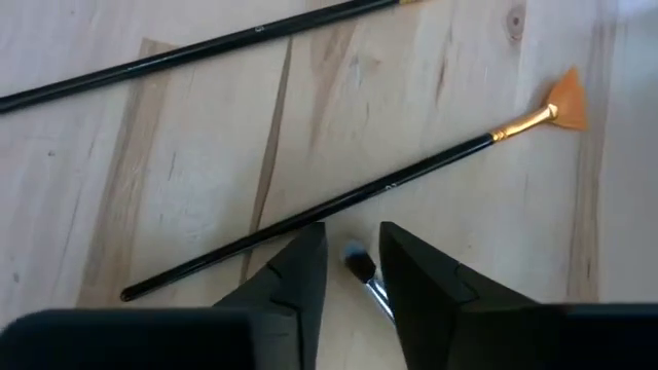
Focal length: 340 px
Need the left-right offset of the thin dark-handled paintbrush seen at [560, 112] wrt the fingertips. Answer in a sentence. To be in line with the thin dark-handled paintbrush seen at [560, 112], the fingertips should slide 0.070 m right.
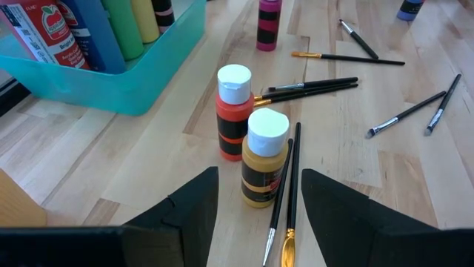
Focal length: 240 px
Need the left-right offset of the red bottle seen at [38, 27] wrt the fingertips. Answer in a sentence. To be in line with the red bottle seen at [38, 27], the fingertips should slide 0.217 m left.
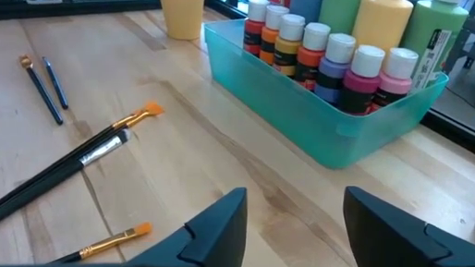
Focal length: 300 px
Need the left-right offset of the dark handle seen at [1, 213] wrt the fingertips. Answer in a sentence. To be in line with the dark handle seen at [1, 213], the fingertips should slide 0.201 m left.
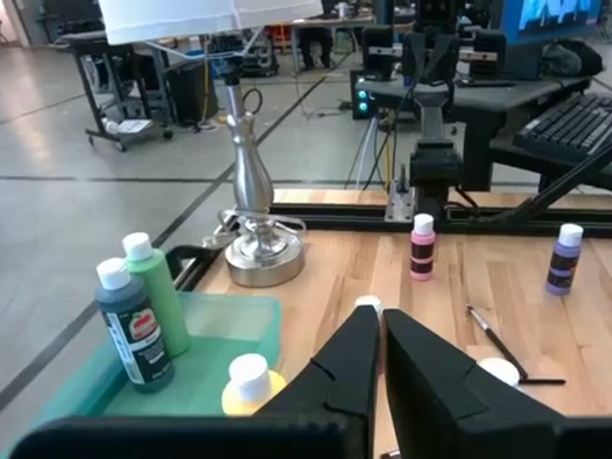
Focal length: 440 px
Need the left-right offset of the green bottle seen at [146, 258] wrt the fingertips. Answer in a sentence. To be in line with the green bottle seen at [146, 258], the fingertips should slide 0.188 m left.
